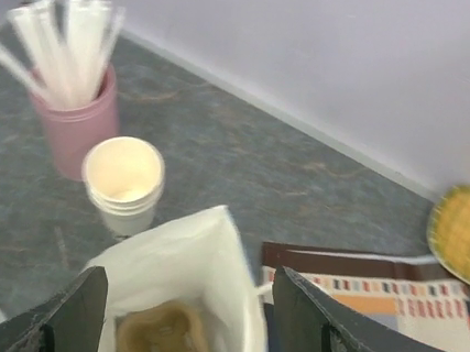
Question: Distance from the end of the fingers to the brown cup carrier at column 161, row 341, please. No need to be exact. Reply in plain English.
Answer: Straight-line range from the fingertips to the brown cup carrier at column 161, row 341: 40 centimeters.

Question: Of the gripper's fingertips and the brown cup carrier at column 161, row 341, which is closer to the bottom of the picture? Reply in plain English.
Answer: The brown cup carrier at column 161, row 341 is closer to the bottom edge than the gripper's fingertips.

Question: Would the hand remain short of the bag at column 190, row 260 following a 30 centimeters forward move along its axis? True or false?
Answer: False.

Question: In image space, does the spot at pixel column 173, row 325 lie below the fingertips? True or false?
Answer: True.

